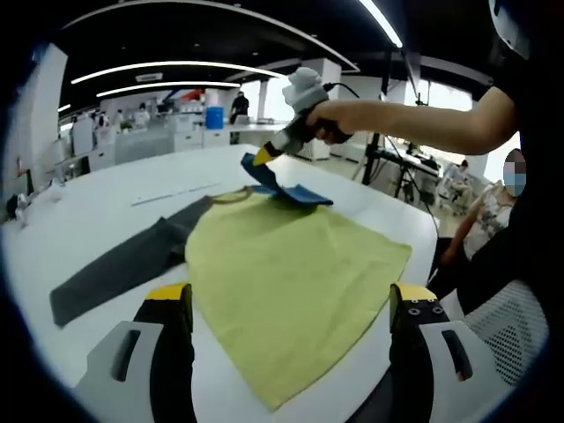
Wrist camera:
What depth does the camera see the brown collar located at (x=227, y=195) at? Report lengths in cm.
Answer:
About 46.7 centimeters.
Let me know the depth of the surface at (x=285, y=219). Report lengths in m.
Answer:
About 0.391 meters.
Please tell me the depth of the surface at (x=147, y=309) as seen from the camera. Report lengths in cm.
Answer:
About 6.4 centimeters.
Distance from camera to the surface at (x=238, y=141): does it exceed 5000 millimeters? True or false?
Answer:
False.
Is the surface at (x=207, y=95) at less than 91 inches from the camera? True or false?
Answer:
False.
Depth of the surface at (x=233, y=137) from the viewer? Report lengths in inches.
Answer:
About 138.6 inches.
